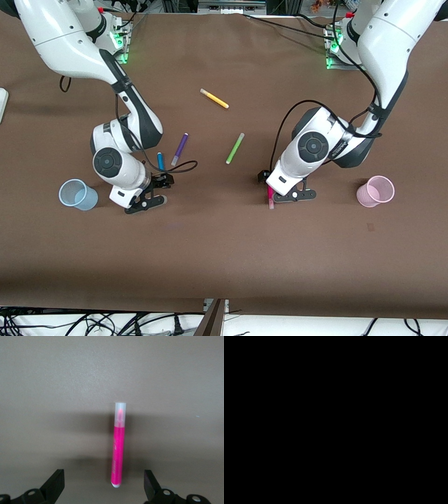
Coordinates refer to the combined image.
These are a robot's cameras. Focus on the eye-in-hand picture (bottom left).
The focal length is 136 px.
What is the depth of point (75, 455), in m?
0.21
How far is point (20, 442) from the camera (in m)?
0.20
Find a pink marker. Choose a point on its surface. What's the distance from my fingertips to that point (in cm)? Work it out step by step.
Where the fingertips would meet: at (104, 472), depth: about 16.4 cm
Pink marker: at (118, 449), depth: about 20.3 cm
Forward = object depth - fingertip depth = 20.3 - 16.4 = 3.9 cm
Right of the fingertips: about 1.8 cm
Down from the fingertips: about -2.0 cm
Straight-line distance = sqrt(forward^2 + right^2 + down^2) = sqrt(3.9^2 + 1.8^2 + (-2.0)^2) = 4.7 cm
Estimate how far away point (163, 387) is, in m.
0.20
